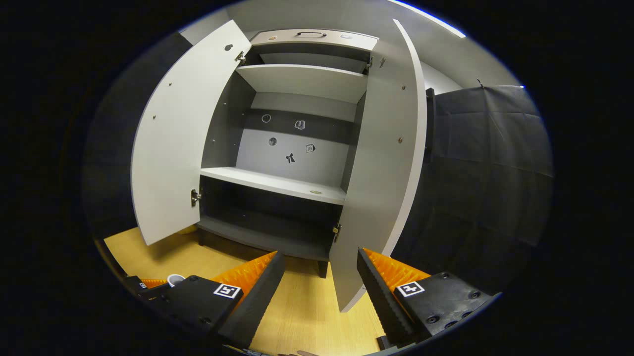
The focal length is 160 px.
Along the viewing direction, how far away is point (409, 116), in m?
The depth is 0.155 m.
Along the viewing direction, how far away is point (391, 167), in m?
The depth is 0.195 m.
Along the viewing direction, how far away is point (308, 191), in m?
The depth is 0.452 m.
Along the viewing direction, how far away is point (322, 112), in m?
The depth is 0.619 m.
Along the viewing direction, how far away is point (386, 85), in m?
The depth is 0.230 m.
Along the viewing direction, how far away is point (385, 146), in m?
The depth is 0.226 m.
